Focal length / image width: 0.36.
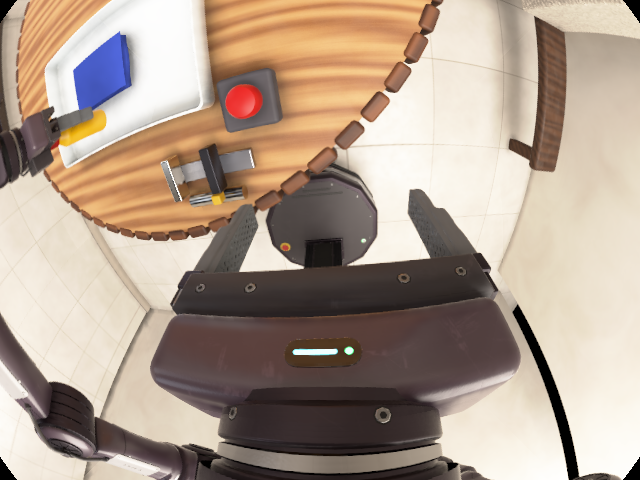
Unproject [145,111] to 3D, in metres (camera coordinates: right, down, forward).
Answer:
(-0.338, -0.249, 0.313)

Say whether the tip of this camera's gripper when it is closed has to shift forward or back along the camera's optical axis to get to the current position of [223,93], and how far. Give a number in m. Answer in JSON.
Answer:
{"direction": "forward", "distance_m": 0.120}

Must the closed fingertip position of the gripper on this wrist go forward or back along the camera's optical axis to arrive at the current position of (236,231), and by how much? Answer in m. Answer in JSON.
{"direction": "back", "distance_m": 0.029}

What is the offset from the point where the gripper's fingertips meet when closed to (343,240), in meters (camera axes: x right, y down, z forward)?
(0.102, 0.025, 0.919)

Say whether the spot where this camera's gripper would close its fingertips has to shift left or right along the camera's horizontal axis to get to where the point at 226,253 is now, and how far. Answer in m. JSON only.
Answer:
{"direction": "left", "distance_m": 0.058}

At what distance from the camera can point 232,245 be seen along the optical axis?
125mm

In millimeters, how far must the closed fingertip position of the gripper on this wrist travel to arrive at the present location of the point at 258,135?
276

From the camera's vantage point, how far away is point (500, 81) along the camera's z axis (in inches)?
29.79

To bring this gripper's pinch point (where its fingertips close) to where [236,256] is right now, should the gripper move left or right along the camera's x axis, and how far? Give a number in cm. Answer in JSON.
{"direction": "left", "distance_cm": 5.6}

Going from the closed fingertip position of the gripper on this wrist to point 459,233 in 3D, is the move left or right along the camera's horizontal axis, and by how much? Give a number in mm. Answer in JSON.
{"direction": "right", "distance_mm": 63}

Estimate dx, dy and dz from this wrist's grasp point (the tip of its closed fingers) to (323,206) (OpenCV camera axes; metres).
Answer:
(0.007, -0.119, 0.817)

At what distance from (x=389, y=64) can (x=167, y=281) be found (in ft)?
7.058

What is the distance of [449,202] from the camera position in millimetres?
1215

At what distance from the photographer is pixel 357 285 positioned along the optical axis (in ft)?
0.231

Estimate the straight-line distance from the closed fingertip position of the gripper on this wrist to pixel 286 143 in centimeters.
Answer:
25.9

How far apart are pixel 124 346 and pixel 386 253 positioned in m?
2.505

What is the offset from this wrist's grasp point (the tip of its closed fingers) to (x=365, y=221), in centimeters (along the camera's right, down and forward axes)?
(19.4, -5.9, 85.4)

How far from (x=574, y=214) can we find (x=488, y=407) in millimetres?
1283

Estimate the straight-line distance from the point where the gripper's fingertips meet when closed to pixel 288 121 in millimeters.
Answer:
259

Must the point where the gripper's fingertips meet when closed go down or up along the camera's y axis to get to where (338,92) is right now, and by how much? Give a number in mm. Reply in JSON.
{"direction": "up", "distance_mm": 209}
